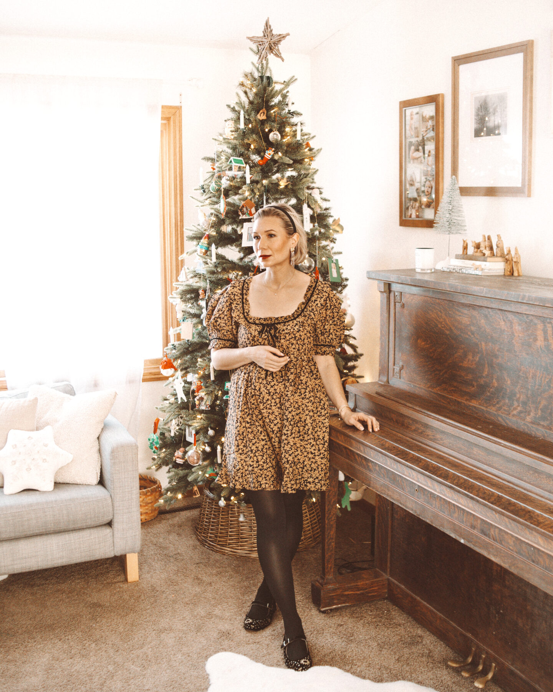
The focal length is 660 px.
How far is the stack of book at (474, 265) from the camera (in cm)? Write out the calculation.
Endpoints: (437, 263), (504, 268)
True span ≈ 24.6 cm
Span in the image = sqrt((504 - 437)^2 + (268 - 263)^2) = 67 px
Depth = focal length * true span / span in the image = 660 * 24.6 / 67 = 242.3 cm
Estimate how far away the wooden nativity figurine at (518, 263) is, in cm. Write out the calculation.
Endpoints: (517, 247), (517, 276)
True span ≈ 10.4 cm
Span in the image = 276 - 247 = 29 px
Depth = focal length * true span / span in the image = 660 * 10.4 / 29 = 236.7 cm
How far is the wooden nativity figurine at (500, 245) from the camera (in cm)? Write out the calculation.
Endpoints: (500, 234), (499, 256)
True span ≈ 8.1 cm
Span in the image = sqrt((500 - 499)^2 + (256 - 234)^2) = 22 px
Depth = focal length * true span / span in the image = 660 * 8.1 / 22 = 243.0 cm
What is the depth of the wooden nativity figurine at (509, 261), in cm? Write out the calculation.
Endpoints: (508, 246), (508, 275)
True span ≈ 10.5 cm
Span in the image = 275 - 246 = 29 px
Depth = focal length * true span / span in the image = 660 * 10.5 / 29 = 239.0 cm
